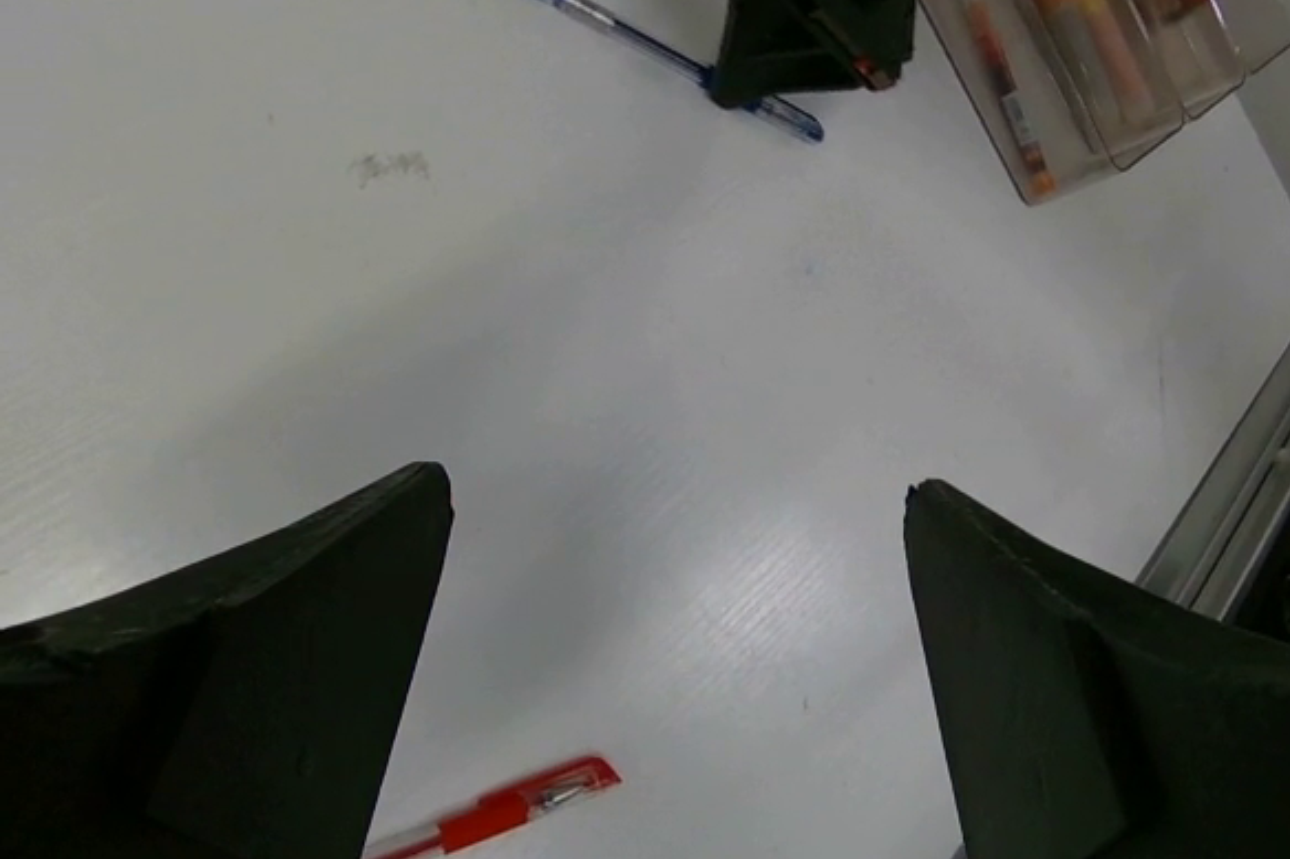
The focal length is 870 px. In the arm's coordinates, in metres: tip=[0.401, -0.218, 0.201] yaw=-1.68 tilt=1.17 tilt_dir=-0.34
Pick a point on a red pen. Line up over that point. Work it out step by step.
Red pen: at (582, 778)
Spot straight below the gripper: (445, 542)
Error right in the image ≈ 0.055 m
Error up in the image ≈ -0.083 m
Image right, in the arm's axes = (cos(yaw), sin(yaw)) = (cos(-1.68), sin(-1.68)) = (-0.109, -0.994)
Image up, in the arm's axes = (-sin(yaw), cos(yaw)) = (0.994, -0.109)
Move = error right × image right + error up × image up = 0.055 × (-0.109, -0.994) + (-0.083) × (0.994, -0.109) = (-0.088, -0.046) m
Target = tip + move = (0.401, -0.218) + (-0.088, -0.046) = (0.313, -0.264) m
Length of the move = √((-0.088)² + (-0.046)²) = 0.099 m
Already lined up (within 0.02 m)? 0.099 ≥ 0.02, so no
